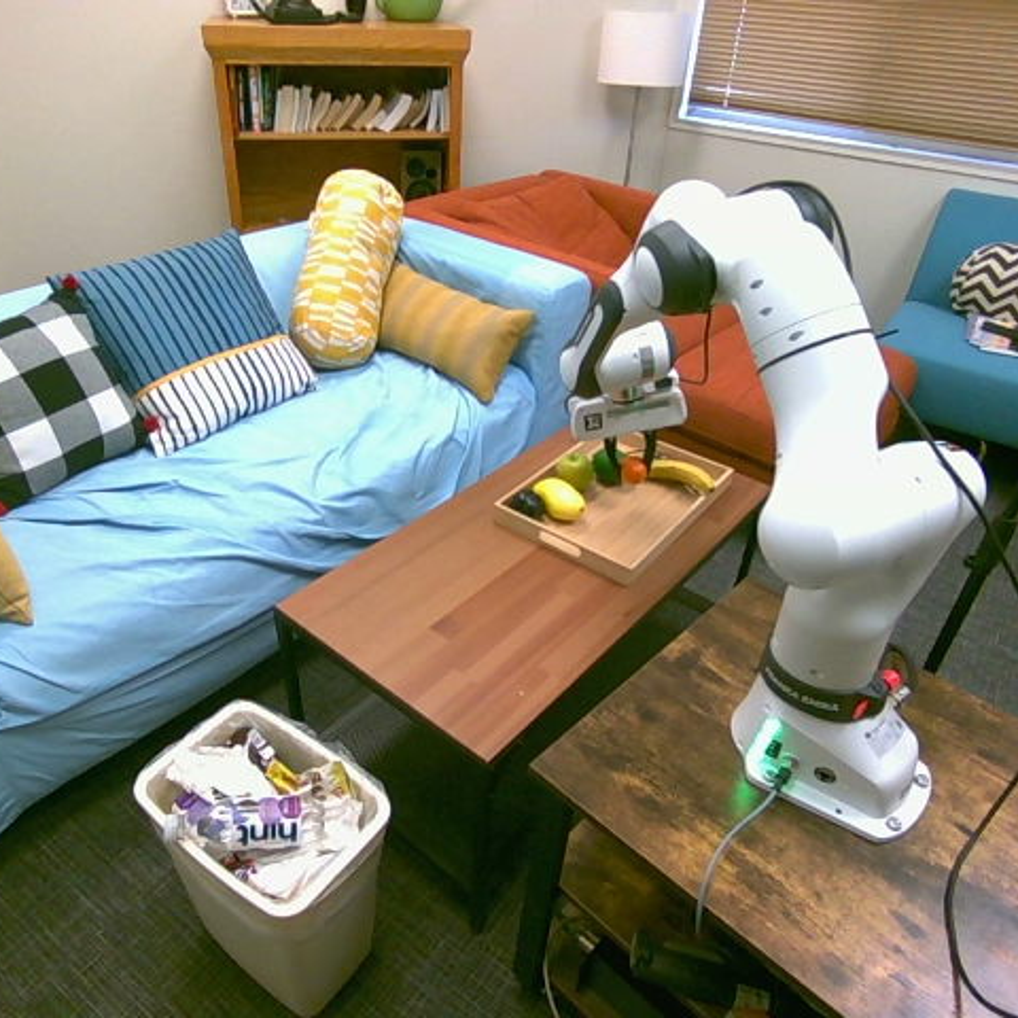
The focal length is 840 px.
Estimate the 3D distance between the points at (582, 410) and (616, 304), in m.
0.335
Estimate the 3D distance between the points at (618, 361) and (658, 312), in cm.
16.4
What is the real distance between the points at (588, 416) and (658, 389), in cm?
12.5
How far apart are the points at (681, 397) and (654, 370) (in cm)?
16.6
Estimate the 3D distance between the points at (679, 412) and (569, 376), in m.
0.264
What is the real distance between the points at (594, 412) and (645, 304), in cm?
36.1
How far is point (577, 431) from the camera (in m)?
1.467
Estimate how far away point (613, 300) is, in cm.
113.0
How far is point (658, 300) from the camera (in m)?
1.092
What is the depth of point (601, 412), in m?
1.451
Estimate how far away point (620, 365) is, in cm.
127.1
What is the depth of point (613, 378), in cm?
127.6
